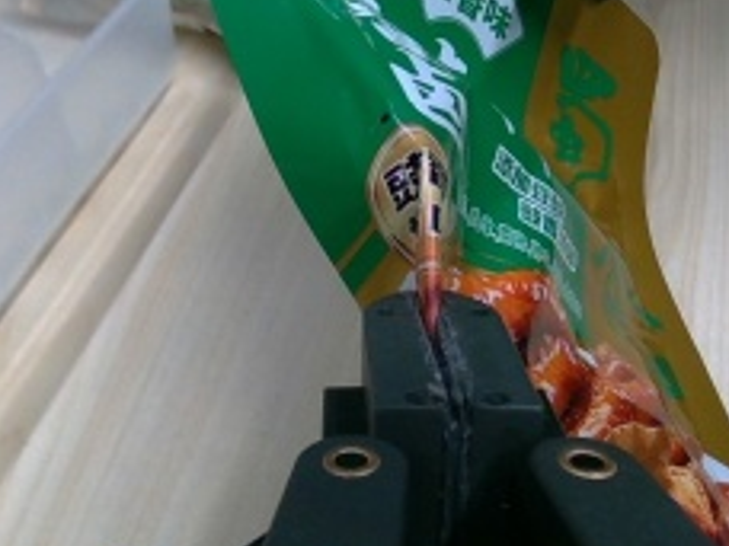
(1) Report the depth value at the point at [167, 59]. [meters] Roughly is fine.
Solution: About 0.27 m.
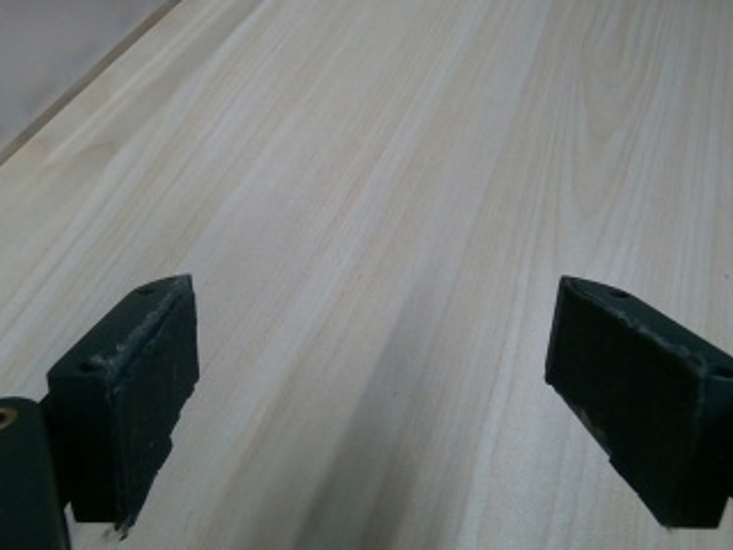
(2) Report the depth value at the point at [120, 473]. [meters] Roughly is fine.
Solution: About 0.06 m.
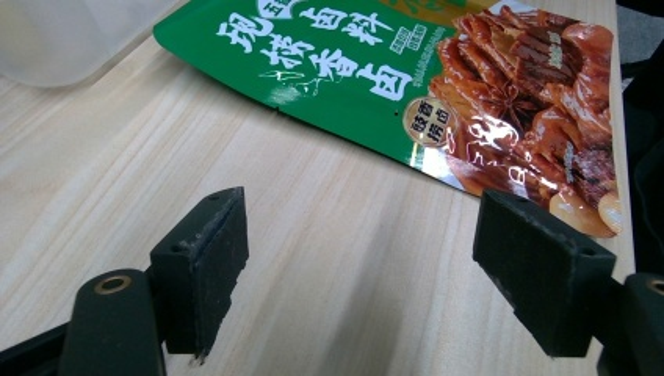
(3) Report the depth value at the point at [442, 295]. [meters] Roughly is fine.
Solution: About 0.13 m.
